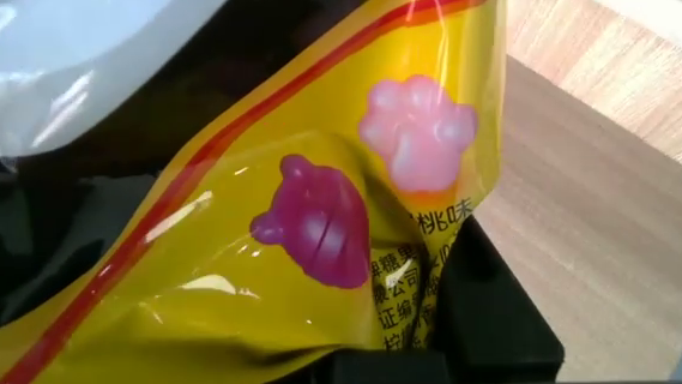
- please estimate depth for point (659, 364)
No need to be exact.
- 0.43 m.
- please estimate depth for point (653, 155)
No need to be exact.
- 0.50 m.
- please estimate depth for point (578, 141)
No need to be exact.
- 0.51 m.
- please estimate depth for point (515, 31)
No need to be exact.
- 0.51 m.
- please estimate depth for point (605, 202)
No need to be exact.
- 0.49 m.
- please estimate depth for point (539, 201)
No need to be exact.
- 0.49 m.
